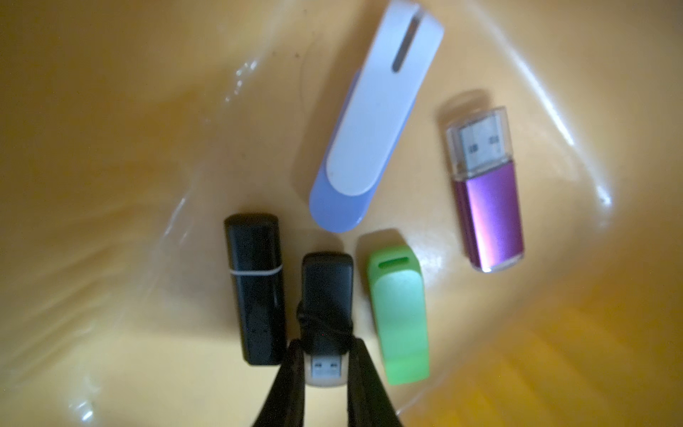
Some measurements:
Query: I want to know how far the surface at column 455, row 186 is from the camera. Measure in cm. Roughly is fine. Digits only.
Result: 8
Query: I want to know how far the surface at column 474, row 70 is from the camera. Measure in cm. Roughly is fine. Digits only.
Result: 7
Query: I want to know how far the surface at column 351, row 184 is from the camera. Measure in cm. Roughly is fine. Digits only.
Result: 7
